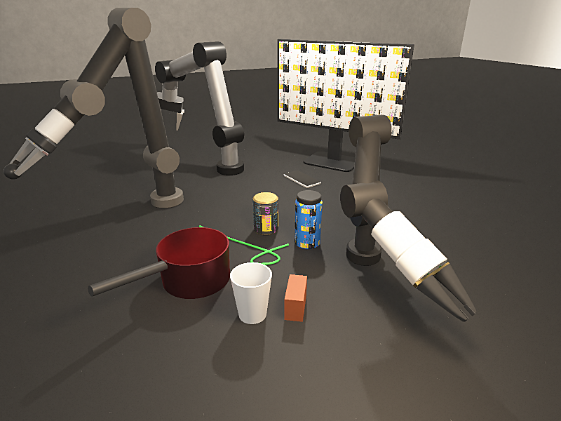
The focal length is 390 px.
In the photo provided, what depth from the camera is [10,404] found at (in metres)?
0.659

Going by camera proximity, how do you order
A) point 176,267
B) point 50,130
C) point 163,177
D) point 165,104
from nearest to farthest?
1. point 176,267
2. point 50,130
3. point 163,177
4. point 165,104

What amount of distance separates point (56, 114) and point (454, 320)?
3.537 ft

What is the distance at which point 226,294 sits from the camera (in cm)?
91.5

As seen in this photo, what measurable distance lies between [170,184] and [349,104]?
77.5 centimetres

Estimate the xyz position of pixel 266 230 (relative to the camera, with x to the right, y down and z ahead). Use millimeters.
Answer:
(-42, 58, 1142)

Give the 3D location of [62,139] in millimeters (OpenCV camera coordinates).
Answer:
(-1116, -361, 1999)

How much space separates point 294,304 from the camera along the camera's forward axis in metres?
0.815

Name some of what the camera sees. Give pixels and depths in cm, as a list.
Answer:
- ball (10, 171): 98.0 cm
- cup (252, 296): 78.2 cm
- monitor (341, 88): 155.7 cm
- block (295, 298): 81.5 cm

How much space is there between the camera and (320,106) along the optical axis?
1.631 metres

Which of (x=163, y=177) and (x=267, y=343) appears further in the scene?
(x=163, y=177)

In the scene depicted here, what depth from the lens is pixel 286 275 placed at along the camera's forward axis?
3.216ft

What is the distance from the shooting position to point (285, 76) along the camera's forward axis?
1.656 meters

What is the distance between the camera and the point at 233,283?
0.786 metres

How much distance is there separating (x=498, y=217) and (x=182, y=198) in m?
1.048

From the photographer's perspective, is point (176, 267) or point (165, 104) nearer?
point (176, 267)

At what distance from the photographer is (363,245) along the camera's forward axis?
39.69 inches

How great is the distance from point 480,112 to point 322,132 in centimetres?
117.1
